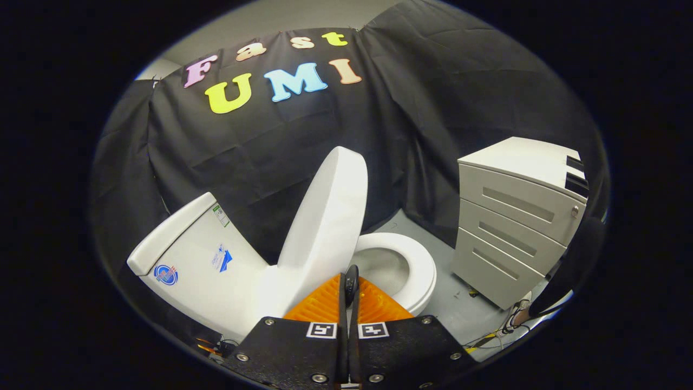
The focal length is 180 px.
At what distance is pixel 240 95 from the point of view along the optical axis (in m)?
0.736

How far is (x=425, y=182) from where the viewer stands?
1.035 m

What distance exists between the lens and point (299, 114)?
890 mm

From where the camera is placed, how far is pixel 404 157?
3.737ft

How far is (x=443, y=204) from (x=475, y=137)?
0.498 metres

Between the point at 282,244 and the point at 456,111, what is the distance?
1368 mm

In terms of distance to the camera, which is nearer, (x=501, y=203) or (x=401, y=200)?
(x=501, y=203)

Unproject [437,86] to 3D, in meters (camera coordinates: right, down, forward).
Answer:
(0.509, -0.791, 0.743)

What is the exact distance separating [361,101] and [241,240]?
3.717 ft

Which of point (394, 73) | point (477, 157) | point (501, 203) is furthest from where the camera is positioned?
point (394, 73)

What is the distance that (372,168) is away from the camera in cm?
111.7

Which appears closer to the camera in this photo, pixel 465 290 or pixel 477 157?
pixel 477 157

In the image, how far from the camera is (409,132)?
1058 millimetres

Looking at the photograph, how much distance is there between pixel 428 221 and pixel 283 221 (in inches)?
34.03

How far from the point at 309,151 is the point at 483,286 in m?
1.102

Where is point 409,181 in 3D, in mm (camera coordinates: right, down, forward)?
(384, -164, 1149)

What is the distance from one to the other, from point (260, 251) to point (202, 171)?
669 mm

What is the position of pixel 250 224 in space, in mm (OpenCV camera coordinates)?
(-590, 148, 909)

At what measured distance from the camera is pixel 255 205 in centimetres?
90.0

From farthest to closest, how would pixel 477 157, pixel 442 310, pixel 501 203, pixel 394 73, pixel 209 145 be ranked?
pixel 394 73 → pixel 209 145 → pixel 442 310 → pixel 477 157 → pixel 501 203

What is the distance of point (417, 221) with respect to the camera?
1043 mm

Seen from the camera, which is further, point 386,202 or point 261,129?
point 386,202

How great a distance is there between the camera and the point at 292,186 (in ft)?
3.134
